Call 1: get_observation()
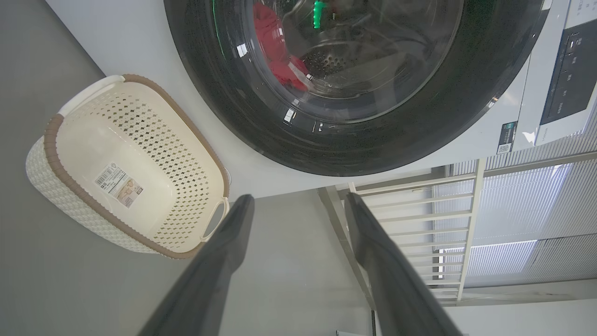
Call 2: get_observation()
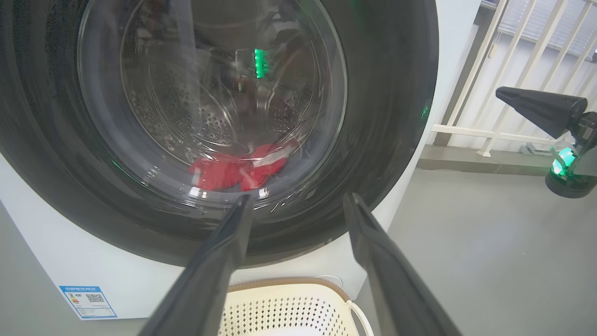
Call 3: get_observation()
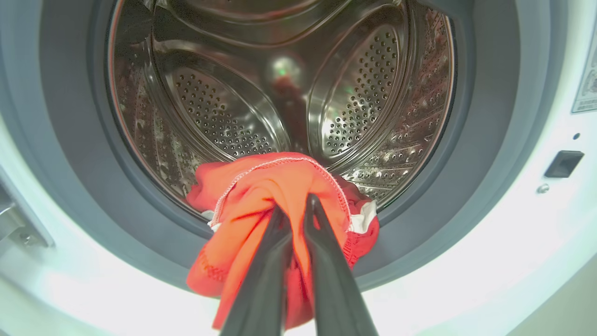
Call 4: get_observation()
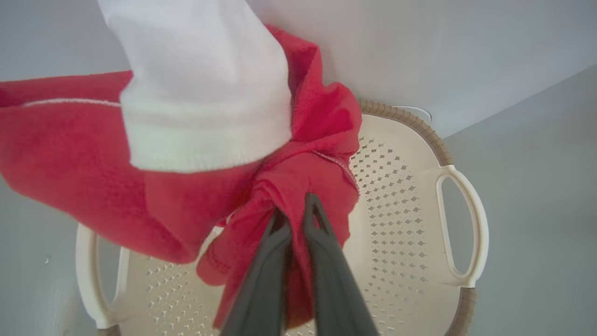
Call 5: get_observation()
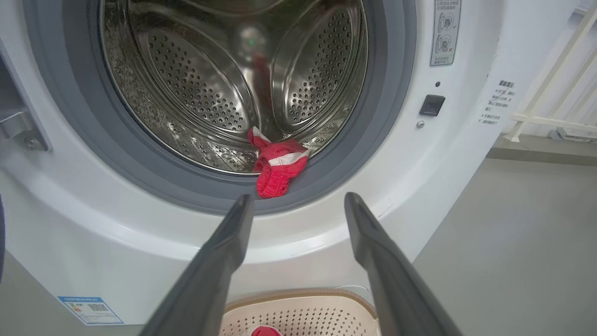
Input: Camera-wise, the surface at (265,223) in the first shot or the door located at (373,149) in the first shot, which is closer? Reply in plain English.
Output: The closer one is the door located at (373,149) in the first shot.
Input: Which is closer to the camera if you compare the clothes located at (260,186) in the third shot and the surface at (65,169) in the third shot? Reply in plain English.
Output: The clothes located at (260,186) in the third shot sits closer.
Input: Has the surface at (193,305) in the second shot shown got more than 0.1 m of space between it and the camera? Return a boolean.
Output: False
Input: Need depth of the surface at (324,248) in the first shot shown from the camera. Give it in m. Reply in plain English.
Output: It's roughly 1.61 m from the lens.
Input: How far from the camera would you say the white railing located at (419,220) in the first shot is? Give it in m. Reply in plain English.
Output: I'd estimate 1.82 m.
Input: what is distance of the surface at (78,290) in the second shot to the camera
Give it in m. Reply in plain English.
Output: 0.38 m, roughly.
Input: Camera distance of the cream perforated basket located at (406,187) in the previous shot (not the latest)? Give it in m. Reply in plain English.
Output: Close to 0.23 m.
